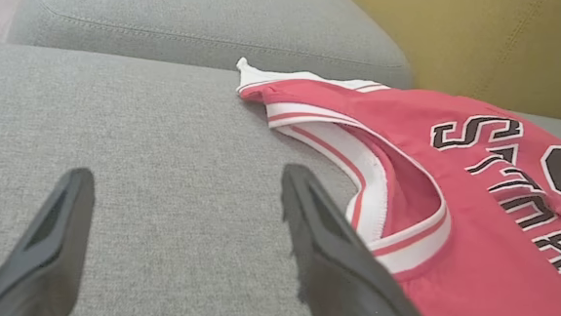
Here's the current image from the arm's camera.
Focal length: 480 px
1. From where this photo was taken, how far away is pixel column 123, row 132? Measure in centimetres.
About 28.8 centimetres.
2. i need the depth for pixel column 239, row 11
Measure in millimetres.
The camera is 625 millimetres from pixel column 239, row 11.
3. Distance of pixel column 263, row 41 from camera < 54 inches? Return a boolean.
True
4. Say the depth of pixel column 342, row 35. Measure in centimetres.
Roughly 68.4 centimetres from the viewpoint.
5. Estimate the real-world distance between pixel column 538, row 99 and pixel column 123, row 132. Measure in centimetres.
Estimated: 62.2 centimetres.
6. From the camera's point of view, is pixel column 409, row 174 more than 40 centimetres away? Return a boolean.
False
